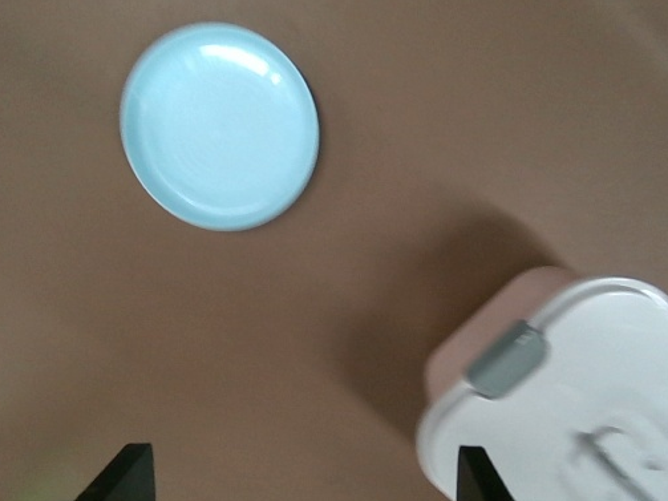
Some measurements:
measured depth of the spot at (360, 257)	0.54m
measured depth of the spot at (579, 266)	0.54m
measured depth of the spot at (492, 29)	0.49m
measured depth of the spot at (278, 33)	0.49m
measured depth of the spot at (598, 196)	0.52m
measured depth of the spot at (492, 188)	0.52m
